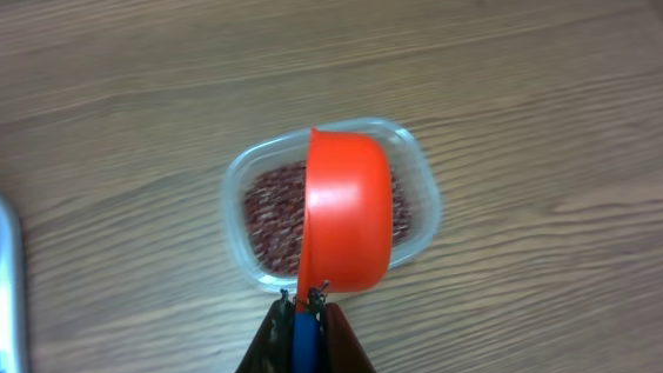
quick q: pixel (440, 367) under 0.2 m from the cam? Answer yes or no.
No.
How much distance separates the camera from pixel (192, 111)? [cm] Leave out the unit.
38.0
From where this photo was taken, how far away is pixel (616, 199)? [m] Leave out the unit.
0.388
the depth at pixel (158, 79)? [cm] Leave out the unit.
39.0
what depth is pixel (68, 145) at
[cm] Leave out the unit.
35.6
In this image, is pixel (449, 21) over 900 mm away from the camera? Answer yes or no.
No.
